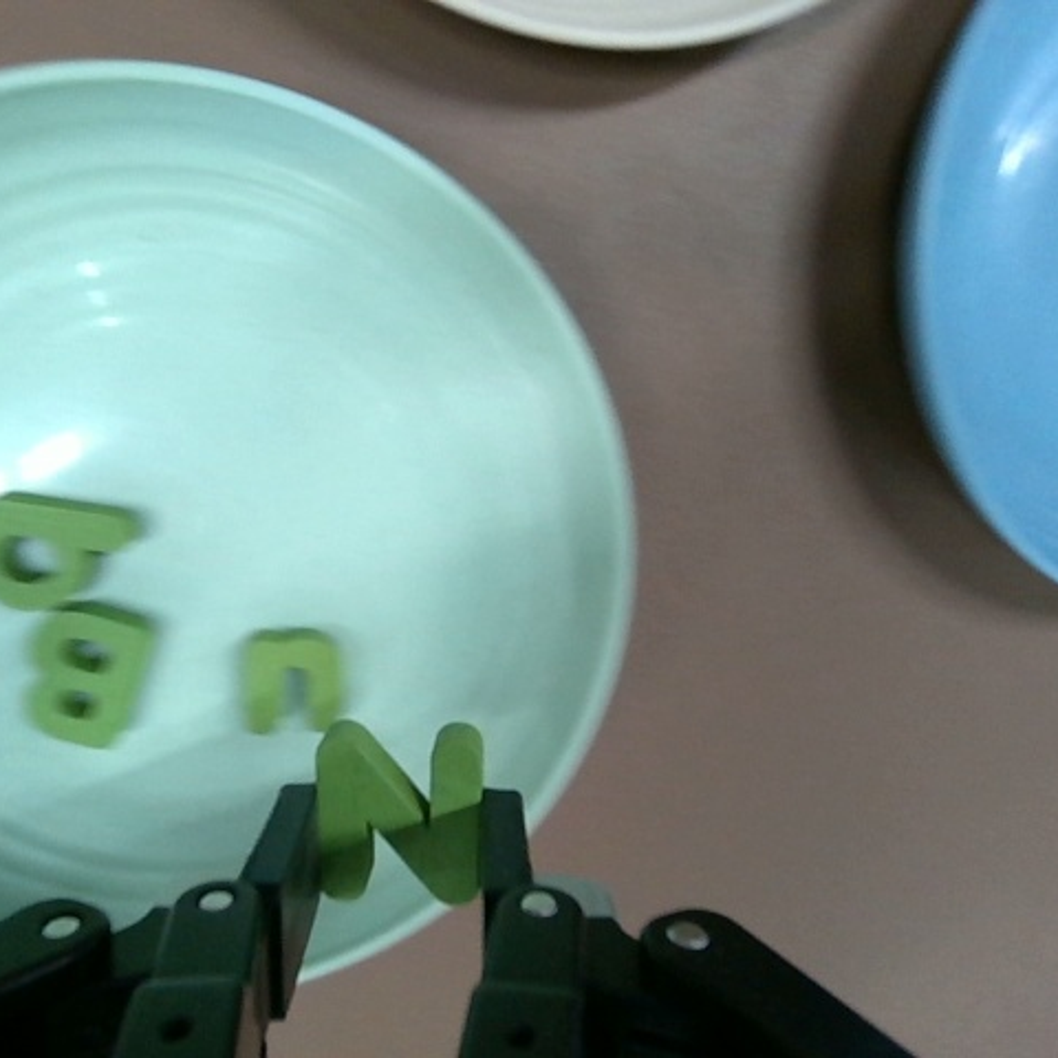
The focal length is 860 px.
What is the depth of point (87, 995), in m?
0.107
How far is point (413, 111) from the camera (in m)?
0.192
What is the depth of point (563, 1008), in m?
0.091
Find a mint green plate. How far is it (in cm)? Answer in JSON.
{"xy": [164, 292], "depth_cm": 18.6}
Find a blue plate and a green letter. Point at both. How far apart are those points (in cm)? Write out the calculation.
Blue plate: at (1030, 199), depth ≈ 21.6 cm
Green letter: at (76, 530), depth ≈ 18.6 cm
Difference across the image ≈ 24.5 cm
Depth difference = 21.6 - 18.6 = 3.0 cm
Distance = √(difference across the image² + depth difference²) = √(24.5² + 3.0²) = 24.7 cm
